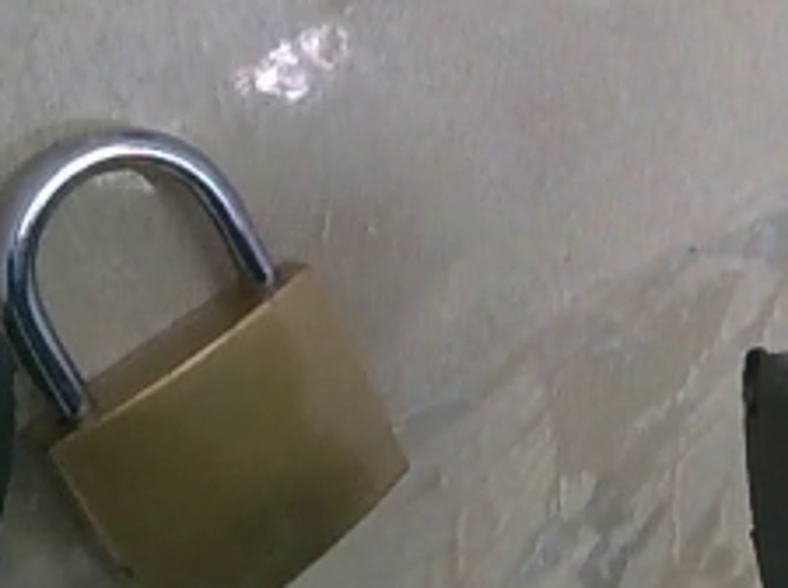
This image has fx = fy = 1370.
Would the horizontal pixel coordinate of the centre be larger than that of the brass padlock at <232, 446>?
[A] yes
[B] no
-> A
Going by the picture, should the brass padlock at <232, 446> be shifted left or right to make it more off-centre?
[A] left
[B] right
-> A
